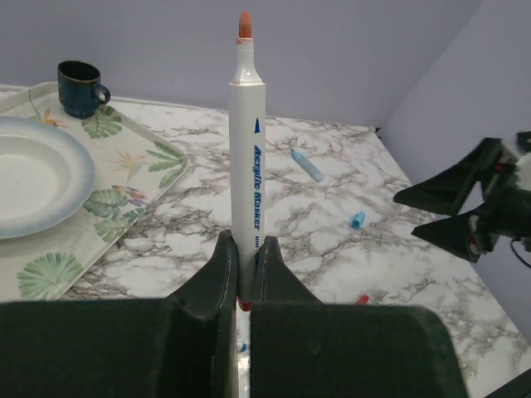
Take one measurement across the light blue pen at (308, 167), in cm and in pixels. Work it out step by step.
Actual size ≈ 10.1 cm
Opposite edges: (291, 149), (321, 180)
Size in pixels = √((321 − 291)² + (180 − 149)²) = 43 px
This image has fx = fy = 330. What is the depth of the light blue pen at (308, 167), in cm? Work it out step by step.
Depth = focal length × actual size ÷ size in pixels = 330 × 10.1 ÷ 43 = 77.5 cm
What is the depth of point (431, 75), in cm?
89.8
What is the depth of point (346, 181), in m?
0.782
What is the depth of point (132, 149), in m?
0.585
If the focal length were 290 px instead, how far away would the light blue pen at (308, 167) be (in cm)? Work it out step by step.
Depth = focal length × actual size ÷ size in pixels = 290 × 10.1 ÷ 43 = 68.1 cm
